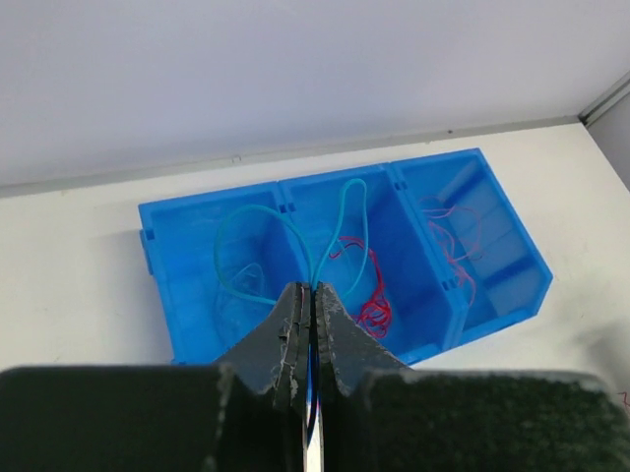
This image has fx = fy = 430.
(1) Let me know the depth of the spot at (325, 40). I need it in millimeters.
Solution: 494
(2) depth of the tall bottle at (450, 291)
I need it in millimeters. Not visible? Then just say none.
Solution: none
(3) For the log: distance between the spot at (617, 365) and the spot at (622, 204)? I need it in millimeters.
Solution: 333
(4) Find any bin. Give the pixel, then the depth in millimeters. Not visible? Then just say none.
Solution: (501, 296), 601 millimetres
